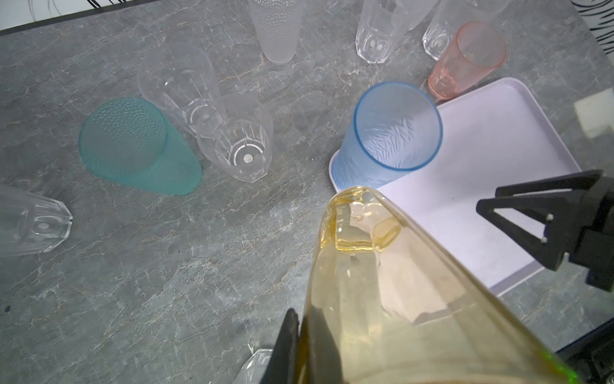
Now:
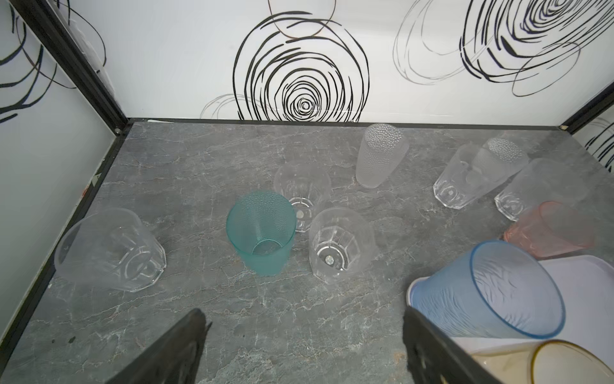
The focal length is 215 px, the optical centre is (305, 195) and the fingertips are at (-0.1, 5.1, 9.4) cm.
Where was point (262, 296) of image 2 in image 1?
[187, 213]
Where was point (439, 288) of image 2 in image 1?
[343, 153]
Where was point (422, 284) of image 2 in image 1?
[338, 154]
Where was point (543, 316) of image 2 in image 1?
[425, 147]
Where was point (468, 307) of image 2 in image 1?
[359, 162]
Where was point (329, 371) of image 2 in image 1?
[265, 253]
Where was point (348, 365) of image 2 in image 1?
[281, 243]
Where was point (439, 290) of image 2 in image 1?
[343, 155]
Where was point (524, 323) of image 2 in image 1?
[408, 160]
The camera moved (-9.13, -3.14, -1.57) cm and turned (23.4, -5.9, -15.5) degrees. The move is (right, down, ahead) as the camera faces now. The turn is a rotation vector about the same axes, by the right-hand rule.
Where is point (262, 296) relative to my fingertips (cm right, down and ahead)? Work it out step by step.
Match in image 1: (187, 213)
Lens distortion: small
Without the rotation = (187, 213) rotated by (-23.4, 5.9, 15.5) degrees = (193, 273)
Shift in x = 193 - 262 = -69 px
Pixels from centre = 193 - 305 = -112 px
Depth = (focal length * move right - pixels from centre * move ahead) / shift = (215 * (-9.13) - (-112) * (-1.57)) / (-69) = (-1962.95 - 175.84) / (-69) = -2138.79 / (-69) = 31.0 cm
Right of the camera ≈ -6.2 cm
Down from the camera ≈ 13.7 cm
Offset = (right, down, depth) - fingertips = (-6.2, 13.7, 31.0) - (-0.1, 5.1, 9.4) = (-6.1, 8.6, 21.6) cm
Between the fingers? no
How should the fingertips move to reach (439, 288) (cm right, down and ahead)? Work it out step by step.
Match in image 1: (343, 153)
Lens distortion: small
Without the rotation = (343, 153) rotated by (-23.4, 5.9, 15.5) degrees = (365, 257)
Shift in x = 365 - 439 = -74 px
Pixels from centre = 365 - 305 = 60 px
Depth = (focal length * move right - pixels from centre * move ahead) / shift = (215 * (-9.13) - 60 * (-1.57)) / (-74) = (-1962.95 - (-94.2)) / (-74) = -1868.75 / (-74) = 25.3 cm
Right of the camera ≈ 15.8 cm
Down from the camera ≈ 10.3 cm
Offset = (right, down, depth) - fingertips = (15.8, 10.3, 25.3) - (-0.1, 5.1, 9.4) = (15.9, 5.2, 15.9) cm
Between the fingers? no
